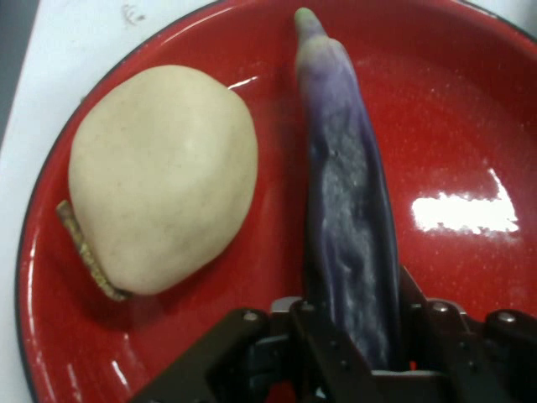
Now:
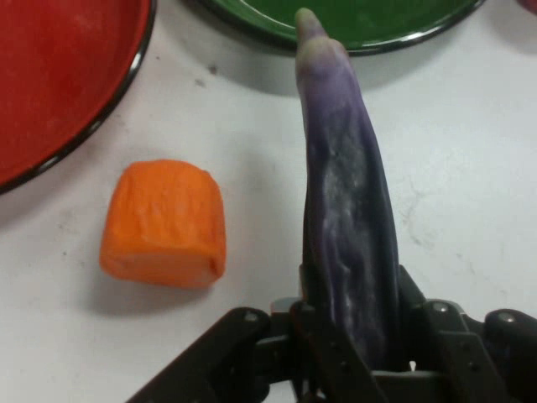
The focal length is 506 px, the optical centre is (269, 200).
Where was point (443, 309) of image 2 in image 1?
on the gripper
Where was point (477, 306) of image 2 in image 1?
out of view
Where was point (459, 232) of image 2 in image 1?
out of view
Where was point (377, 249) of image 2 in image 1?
moved
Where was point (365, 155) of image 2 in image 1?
moved
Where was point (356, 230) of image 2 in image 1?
moved
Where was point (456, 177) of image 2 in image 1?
out of view
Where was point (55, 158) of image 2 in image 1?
out of view
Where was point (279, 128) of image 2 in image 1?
out of view
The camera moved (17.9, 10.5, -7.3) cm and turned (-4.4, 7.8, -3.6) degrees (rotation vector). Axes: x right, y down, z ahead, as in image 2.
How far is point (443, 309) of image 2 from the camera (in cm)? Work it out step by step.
In image 1: it moves with the camera, so can't triangulate
Depth by eye ≈ 13.7 cm
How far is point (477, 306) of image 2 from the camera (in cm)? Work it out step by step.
In image 1: out of view, so can't triangulate
Depth by eye ≈ 26.3 cm
